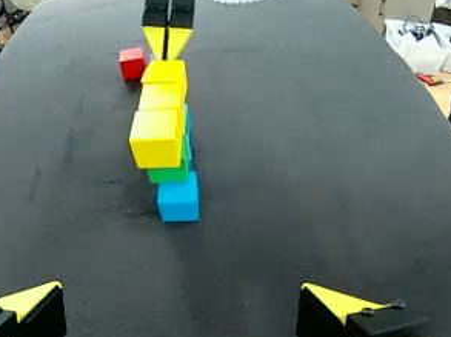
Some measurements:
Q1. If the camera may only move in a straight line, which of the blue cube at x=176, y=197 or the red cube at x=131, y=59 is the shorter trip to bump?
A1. The blue cube.

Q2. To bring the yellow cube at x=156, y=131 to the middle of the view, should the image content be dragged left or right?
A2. Right.

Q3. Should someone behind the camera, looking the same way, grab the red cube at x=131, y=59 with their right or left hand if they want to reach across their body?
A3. Right.

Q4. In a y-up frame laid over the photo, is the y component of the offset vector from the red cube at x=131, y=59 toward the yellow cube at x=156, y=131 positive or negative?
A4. Negative.

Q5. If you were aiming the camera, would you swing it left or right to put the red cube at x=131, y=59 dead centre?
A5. Left.

